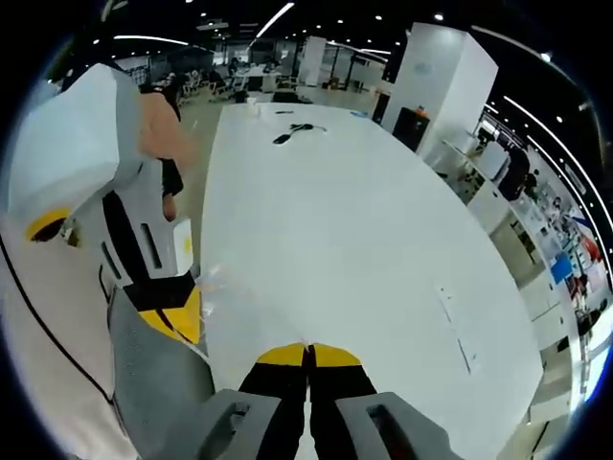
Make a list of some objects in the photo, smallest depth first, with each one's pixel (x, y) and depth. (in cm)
clear plastic bag: [211, 281]; 39.6 cm
white cup: [251, 102]; 110.1 cm

